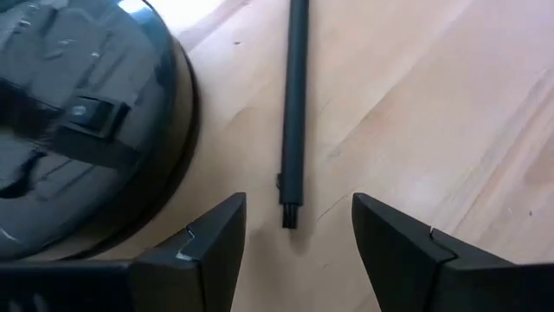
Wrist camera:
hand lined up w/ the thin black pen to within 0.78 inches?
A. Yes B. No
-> B
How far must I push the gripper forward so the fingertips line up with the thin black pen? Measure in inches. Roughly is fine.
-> 1 inch
